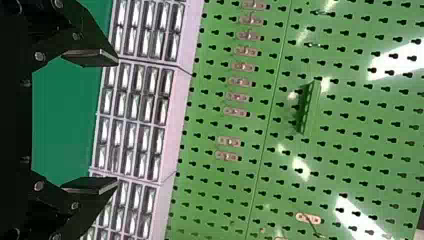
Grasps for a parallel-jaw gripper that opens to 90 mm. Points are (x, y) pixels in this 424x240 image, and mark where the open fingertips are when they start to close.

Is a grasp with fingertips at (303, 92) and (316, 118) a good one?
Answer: Yes

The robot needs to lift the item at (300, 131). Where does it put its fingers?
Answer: [[298, 105], [320, 112]]

